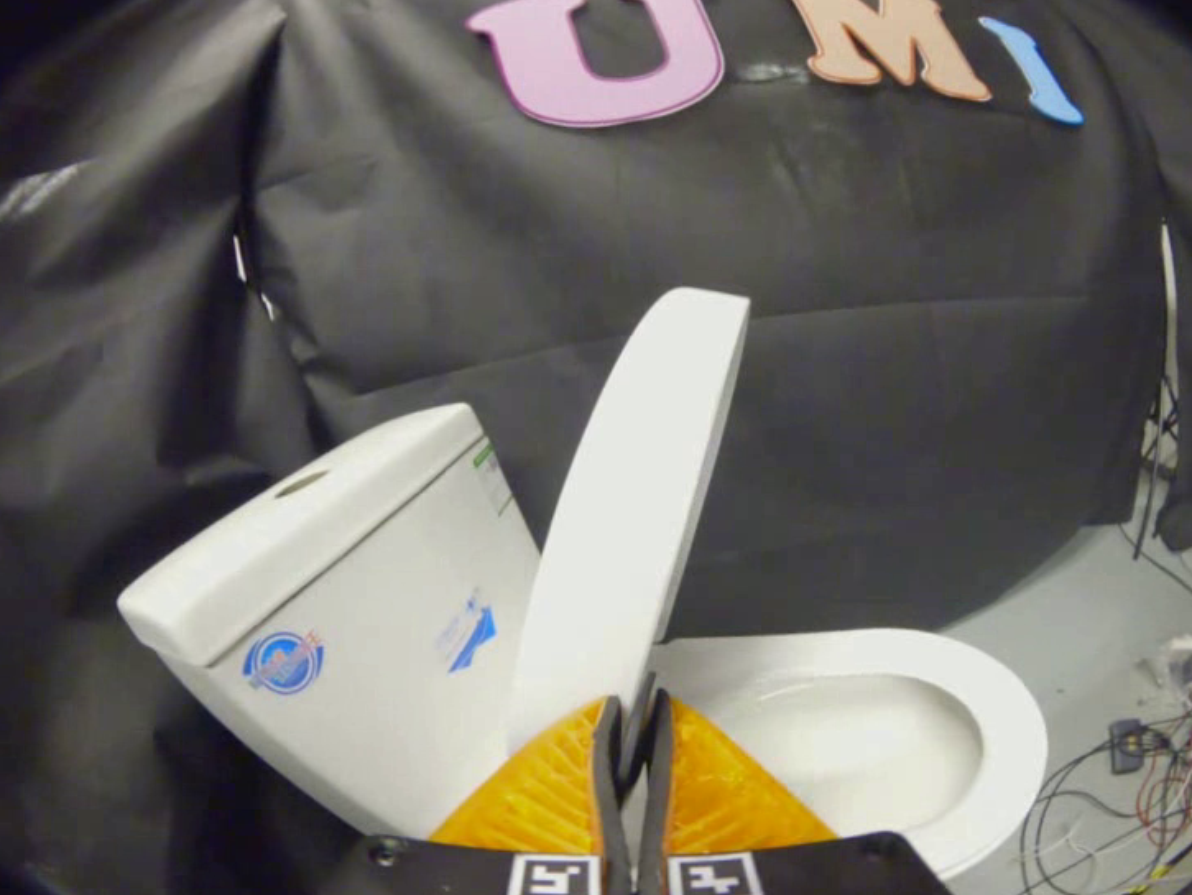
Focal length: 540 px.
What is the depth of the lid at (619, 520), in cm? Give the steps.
True size: about 3.3 cm
Edge pixels: (558, 503), (689, 541)
Size in pixels = sqrt((689 - 558)^2 + (541 - 503)^2) = 136 px
Distance from the camera = focal length * true size / size in pixels = 540 * 3.3 / 136 = 13.1 cm
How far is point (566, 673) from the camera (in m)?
0.129
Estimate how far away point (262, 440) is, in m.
0.422
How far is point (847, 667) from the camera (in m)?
0.330
